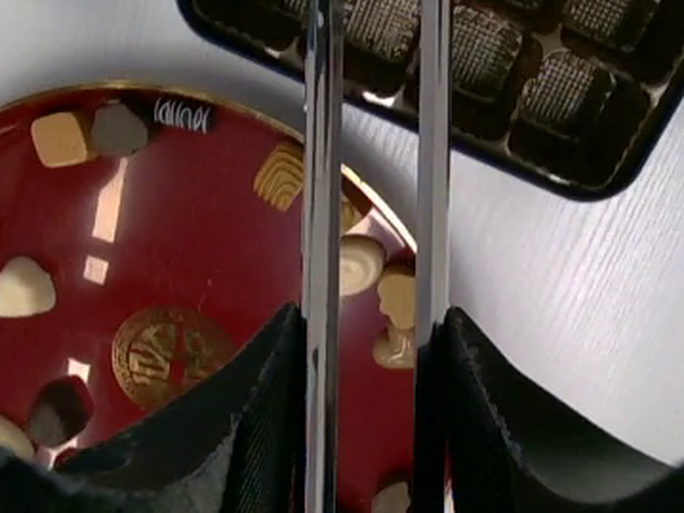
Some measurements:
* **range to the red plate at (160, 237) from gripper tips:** 237 mm.
